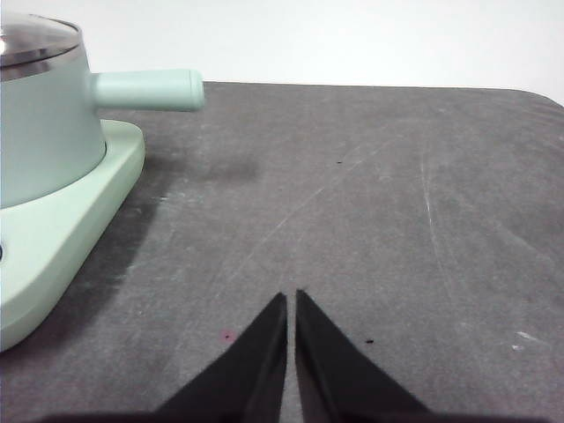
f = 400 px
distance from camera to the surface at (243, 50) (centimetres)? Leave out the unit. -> 66.9
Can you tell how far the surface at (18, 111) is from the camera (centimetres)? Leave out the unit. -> 24.3
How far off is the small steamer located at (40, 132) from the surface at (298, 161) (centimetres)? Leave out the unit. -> 26.0
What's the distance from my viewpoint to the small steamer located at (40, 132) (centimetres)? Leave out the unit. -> 25.8
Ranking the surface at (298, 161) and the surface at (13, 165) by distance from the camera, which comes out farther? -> surface at (298, 161)
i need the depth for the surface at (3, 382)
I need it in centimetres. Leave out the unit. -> 21.8
